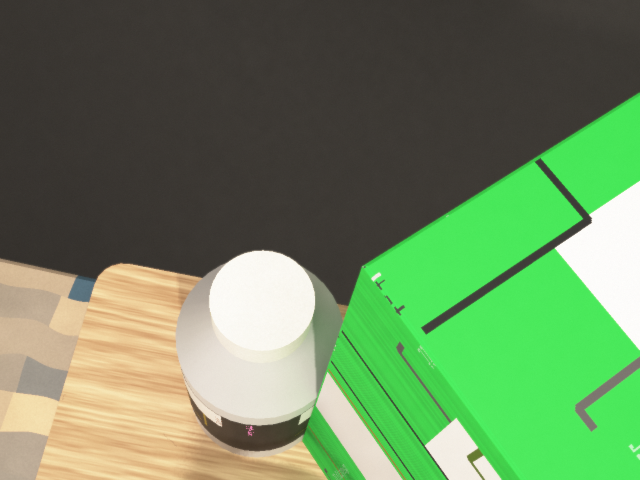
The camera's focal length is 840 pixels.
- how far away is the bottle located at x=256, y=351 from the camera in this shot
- Approx. 23.3 centimeters
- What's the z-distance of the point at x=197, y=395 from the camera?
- Approx. 26.6 centimeters
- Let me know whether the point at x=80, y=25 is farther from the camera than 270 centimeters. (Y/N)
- N
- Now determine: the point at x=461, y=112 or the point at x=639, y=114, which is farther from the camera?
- The point at x=461, y=112
